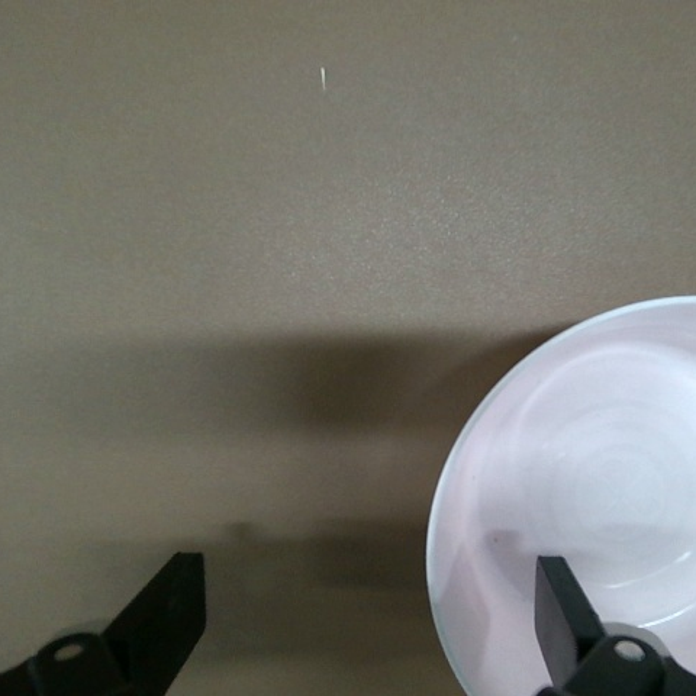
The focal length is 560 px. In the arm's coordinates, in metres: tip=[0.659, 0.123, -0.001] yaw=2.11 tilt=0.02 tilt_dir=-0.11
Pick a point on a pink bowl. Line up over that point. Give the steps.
Pink bowl: at (663, 479)
Where the gripper would land: (374, 550)
Error right in the picture: about 0.089 m
Error up in the picture: about 0.022 m
Picture right, in the arm's axes = (cos(yaw), sin(yaw)) = (cos(2.11), sin(2.11)) = (-0.513, 0.858)
Picture up, in the arm's axes = (-sin(yaw), cos(yaw)) = (-0.858, -0.513)
Move = error right * picture right + error up * picture up = 0.089 * (-0.513, 0.858) + 0.022 * (-0.858, -0.513) = (-0.065, 0.065) m
Goal = tip + move = (0.659, 0.123) + (-0.065, 0.065) = (0.594, 0.188) m
Distance to move = sqrt((-0.065)^2 + 0.065^2) = 0.092 m
Lined up already (within 0.02 m)? 0.092 >= 0.02, so no
